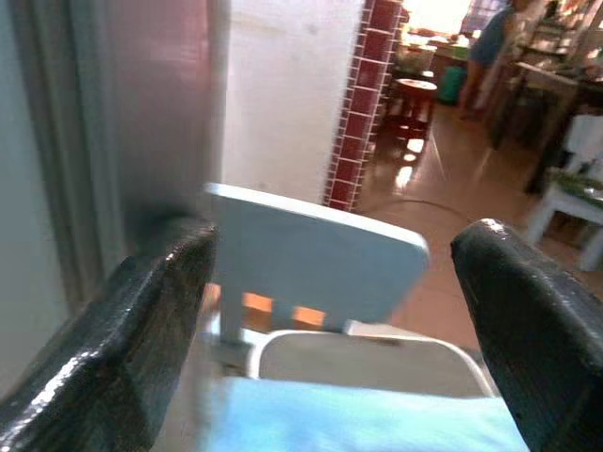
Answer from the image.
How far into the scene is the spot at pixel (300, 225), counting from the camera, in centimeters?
50.8

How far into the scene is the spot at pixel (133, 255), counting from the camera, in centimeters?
7.4

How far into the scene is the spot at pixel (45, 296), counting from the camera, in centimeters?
9.1

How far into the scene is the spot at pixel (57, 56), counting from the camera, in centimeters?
6.7

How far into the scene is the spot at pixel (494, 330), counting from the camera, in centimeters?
8.3

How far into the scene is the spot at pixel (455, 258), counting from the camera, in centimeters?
10.2

